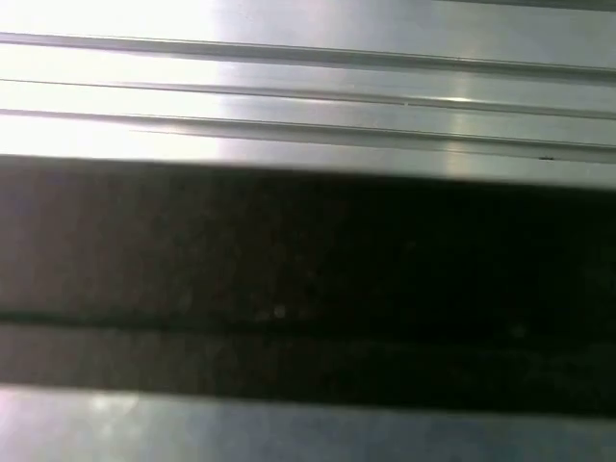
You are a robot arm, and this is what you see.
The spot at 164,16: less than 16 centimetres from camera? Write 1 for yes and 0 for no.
0
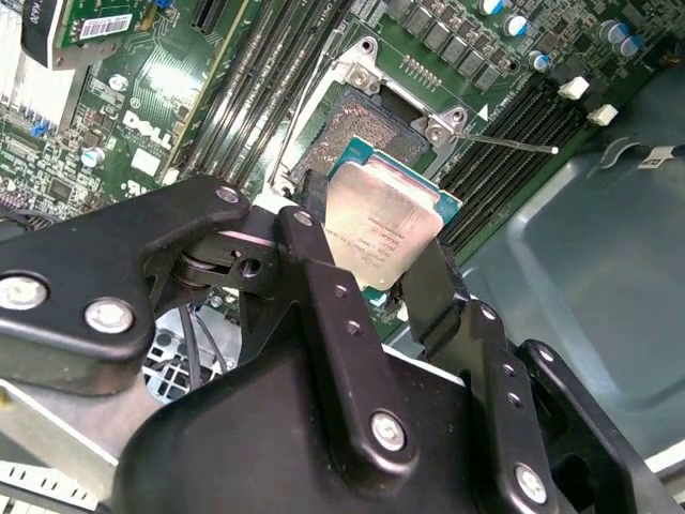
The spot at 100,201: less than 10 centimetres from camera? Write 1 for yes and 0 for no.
0
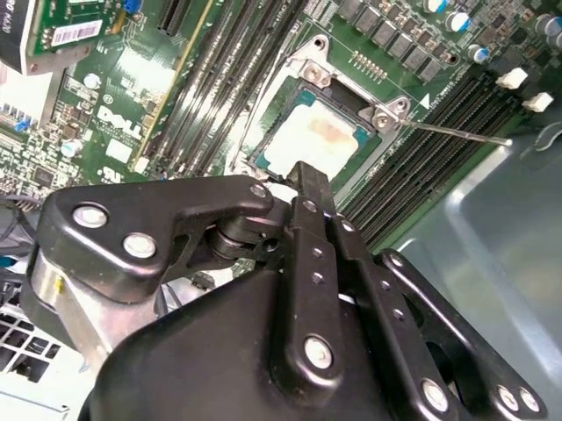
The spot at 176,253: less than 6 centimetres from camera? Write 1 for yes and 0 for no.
0
